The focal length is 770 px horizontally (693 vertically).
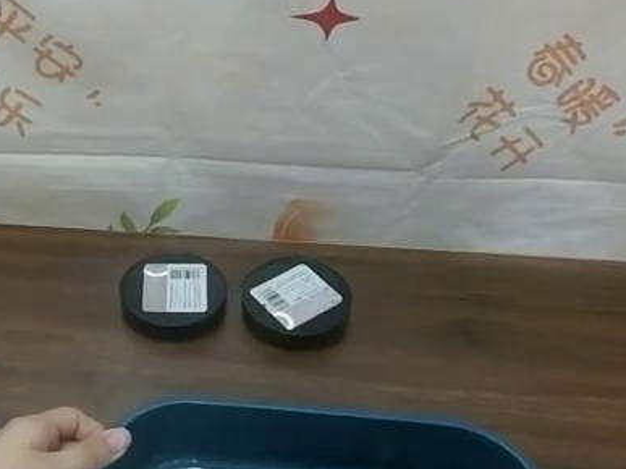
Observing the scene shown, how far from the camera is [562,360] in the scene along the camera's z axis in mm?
593

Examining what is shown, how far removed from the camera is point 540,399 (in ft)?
1.85

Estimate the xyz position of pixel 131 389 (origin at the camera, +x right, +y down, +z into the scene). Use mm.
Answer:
(-128, 122, 534)

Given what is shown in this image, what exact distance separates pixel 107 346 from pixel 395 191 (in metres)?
0.26

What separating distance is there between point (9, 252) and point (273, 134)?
24.3 centimetres

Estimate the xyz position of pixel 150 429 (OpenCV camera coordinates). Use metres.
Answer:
(-0.111, 0.148, 0.520)

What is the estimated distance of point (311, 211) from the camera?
2.100ft

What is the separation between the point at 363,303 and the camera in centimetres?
61.2

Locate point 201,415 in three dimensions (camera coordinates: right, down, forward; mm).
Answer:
(-78, 140, 535)

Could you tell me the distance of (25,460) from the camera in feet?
1.23

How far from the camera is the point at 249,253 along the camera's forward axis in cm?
62.9

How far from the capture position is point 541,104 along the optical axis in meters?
0.58

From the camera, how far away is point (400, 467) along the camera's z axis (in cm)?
51.3

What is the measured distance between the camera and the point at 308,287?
586mm
